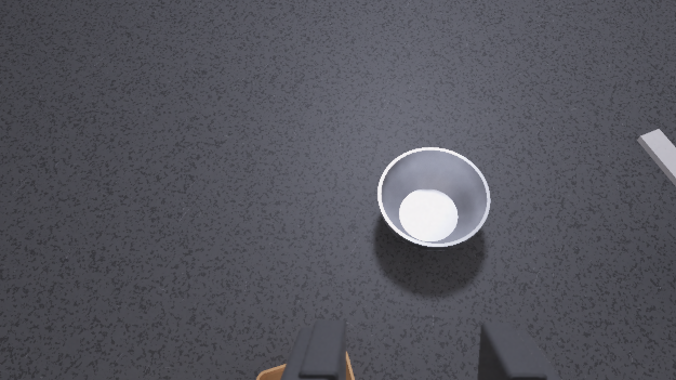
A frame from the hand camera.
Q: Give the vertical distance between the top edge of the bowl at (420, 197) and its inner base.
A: 4cm.
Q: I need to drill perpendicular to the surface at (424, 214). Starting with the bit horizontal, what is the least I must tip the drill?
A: 90 degrees.
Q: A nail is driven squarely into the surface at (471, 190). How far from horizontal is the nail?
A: 24 degrees.
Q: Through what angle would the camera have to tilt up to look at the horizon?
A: 61 degrees.
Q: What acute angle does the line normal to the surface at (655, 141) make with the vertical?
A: 0 degrees.
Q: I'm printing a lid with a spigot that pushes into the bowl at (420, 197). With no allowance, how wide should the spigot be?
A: 9cm.
